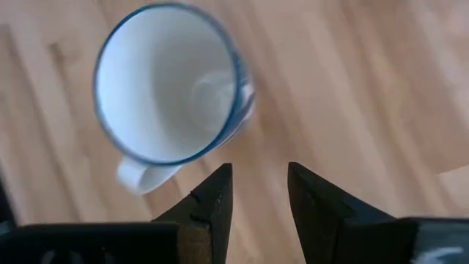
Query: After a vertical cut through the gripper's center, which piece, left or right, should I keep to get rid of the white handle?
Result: Right
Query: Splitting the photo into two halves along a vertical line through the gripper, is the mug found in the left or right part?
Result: Left
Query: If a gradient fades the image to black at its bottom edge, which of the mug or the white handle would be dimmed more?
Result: The white handle
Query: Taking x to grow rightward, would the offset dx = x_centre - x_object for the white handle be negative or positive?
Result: Positive
